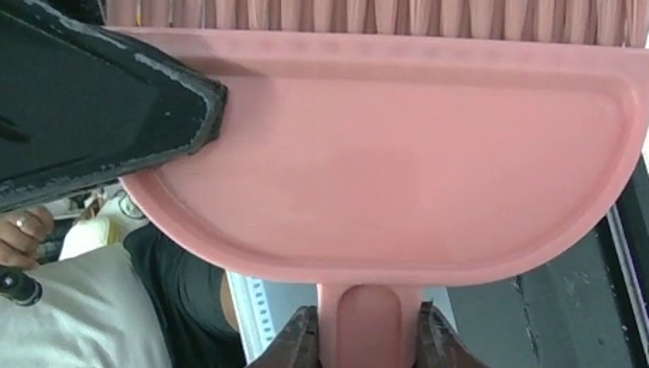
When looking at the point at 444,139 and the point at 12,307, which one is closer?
the point at 444,139

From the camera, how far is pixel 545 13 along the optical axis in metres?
0.126

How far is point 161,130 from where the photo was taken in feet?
0.408

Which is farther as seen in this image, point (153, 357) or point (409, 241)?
point (153, 357)

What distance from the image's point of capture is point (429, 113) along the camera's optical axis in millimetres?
128

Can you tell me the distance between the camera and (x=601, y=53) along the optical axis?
4.87 inches

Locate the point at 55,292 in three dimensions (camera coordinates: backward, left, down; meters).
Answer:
(-1.040, 0.453, 0.184)

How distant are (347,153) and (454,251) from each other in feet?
0.100

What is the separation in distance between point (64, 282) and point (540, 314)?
92.6 cm

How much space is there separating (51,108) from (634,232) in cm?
25.9

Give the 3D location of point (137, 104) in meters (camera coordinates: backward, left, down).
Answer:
(-0.123, 0.036, -0.015)

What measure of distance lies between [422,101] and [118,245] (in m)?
1.119

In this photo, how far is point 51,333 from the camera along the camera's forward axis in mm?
1006

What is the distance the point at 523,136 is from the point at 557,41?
0.069ft

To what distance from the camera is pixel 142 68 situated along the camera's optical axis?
0.122 meters

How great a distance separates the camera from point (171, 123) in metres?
0.124

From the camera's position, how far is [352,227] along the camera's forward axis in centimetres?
12.8

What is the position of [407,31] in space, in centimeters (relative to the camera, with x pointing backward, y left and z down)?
(-13.0, -1.7, -3.2)

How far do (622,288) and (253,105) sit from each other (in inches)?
9.38

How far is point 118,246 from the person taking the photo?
1.155 m
